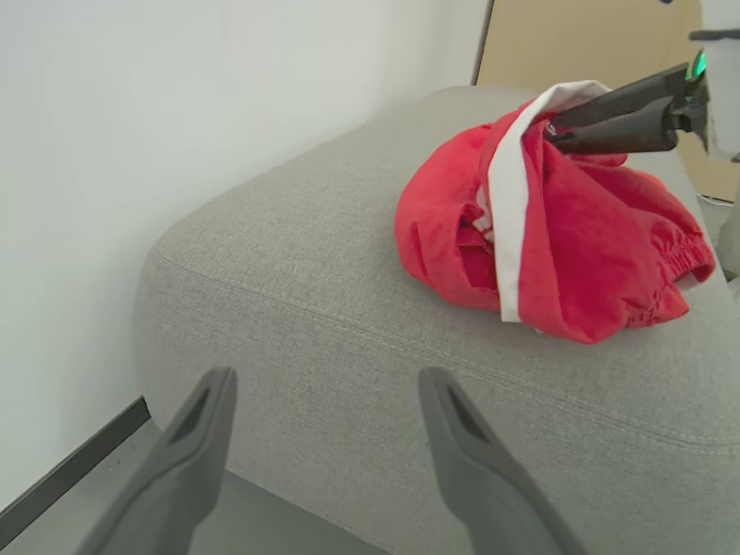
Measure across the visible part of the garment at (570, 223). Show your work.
Real size ≈ 14.9 cm
Edges: (454, 303), (644, 174)
Size in pixels = √((644 − 454)² + (303 − 174)²) = 230 px
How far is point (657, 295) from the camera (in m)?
0.275
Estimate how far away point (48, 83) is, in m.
0.380
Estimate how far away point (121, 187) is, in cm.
48.4
